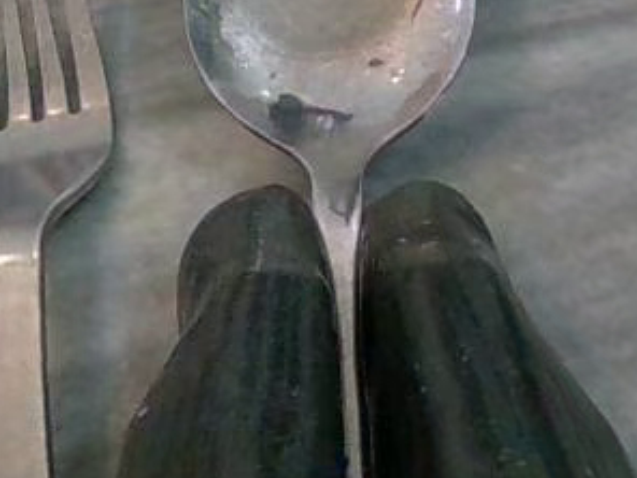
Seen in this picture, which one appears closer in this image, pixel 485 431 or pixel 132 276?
pixel 485 431

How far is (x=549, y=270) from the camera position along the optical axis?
0.11m

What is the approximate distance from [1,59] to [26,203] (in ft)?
0.12

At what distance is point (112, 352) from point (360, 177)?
3.9 cm

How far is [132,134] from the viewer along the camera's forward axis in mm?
129

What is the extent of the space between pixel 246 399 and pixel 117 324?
0.05m

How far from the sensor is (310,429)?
0.07 m

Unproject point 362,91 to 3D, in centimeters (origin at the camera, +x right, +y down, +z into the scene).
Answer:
(0.6, -2.1, 12.2)

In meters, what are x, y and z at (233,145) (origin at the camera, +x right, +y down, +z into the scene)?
(-0.012, -0.014, 0.126)

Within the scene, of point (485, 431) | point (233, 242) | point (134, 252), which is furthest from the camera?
point (134, 252)

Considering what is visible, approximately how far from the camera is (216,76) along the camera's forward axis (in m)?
0.13

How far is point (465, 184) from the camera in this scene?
11.8 centimetres

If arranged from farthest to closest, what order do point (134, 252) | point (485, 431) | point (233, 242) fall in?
point (134, 252) → point (233, 242) → point (485, 431)

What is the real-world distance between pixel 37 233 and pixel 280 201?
0.119 feet

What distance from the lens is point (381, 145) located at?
0.12 metres

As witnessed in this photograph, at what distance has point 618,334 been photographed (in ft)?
0.34

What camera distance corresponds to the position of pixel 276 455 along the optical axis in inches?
2.46

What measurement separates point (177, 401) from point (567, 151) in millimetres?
73

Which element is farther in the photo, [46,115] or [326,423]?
[46,115]

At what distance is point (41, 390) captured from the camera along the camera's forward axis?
101 millimetres

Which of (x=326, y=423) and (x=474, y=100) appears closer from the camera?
(x=326, y=423)

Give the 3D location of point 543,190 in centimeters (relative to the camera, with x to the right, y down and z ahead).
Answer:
(3.0, -0.7, 11.7)

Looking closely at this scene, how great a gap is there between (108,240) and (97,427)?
0.090ft
